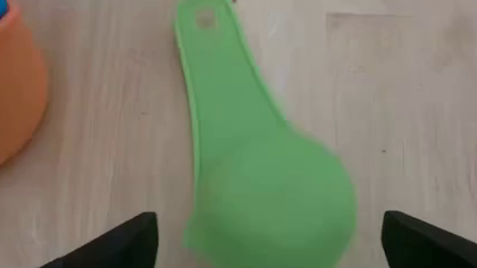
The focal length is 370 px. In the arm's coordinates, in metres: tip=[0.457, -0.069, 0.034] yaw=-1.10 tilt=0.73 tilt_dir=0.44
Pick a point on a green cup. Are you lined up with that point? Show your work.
Green cup: at (266, 212)
Where the gripper would land if lowered straight down: (264, 234)
Gap right in the picture ≈ 0.001 m
Gap up in the picture ≈ 0.008 m
Picture right, in the arm's axes = (cos(yaw), sin(yaw)) = (cos(-1.10), sin(-1.10)) = (0.454, -0.891)
Picture up, in the arm's axes = (-sin(yaw), cos(yaw)) = (0.891, 0.454)
Move = gap right * picture right + gap up * picture up = 0.001 * (0.454, -0.891) + 0.008 * (0.891, 0.454) = (0.008, 0.003) m
New position = tip + move = (0.457, -0.069) + (0.008, 0.003) = (0.465, -0.066) m
Distance to move = sqrt(0.008^2 + 0.003^2) = 0.009 m
Lined up (within 0.02 m)? 0.009 < 0.02, so yes
